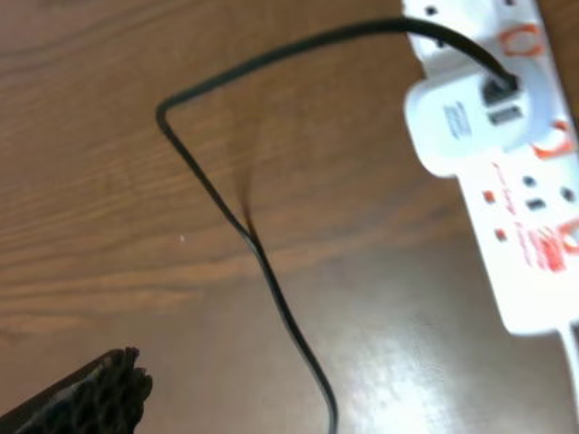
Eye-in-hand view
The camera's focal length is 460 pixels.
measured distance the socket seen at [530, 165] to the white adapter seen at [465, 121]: 51 millimetres
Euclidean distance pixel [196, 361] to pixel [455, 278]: 203 millimetres
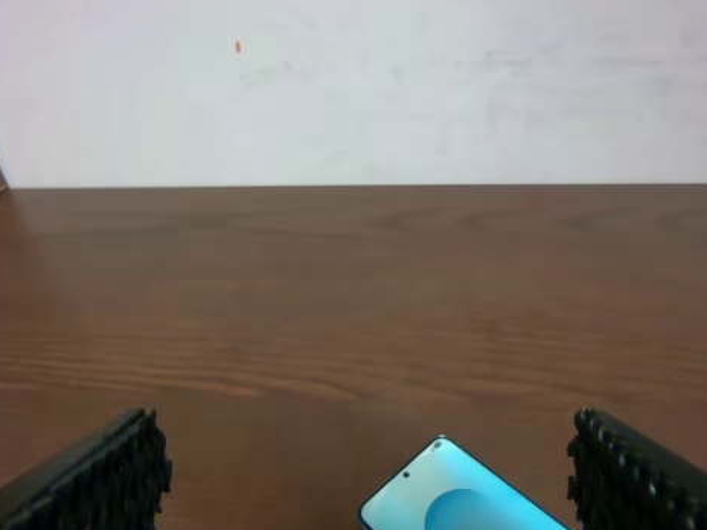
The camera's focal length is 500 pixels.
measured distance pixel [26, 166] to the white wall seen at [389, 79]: 478 millimetres
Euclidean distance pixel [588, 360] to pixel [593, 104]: 338 millimetres
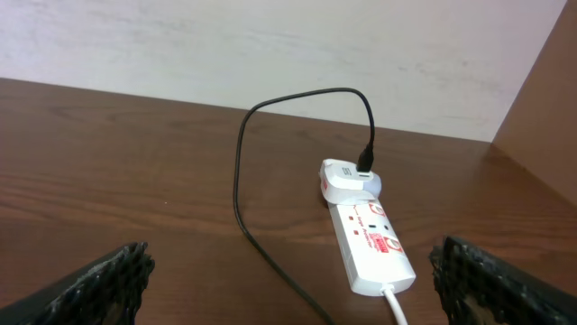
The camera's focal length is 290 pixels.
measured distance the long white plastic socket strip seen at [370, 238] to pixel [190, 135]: 329 millimetres
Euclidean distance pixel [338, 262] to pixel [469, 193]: 287 millimetres
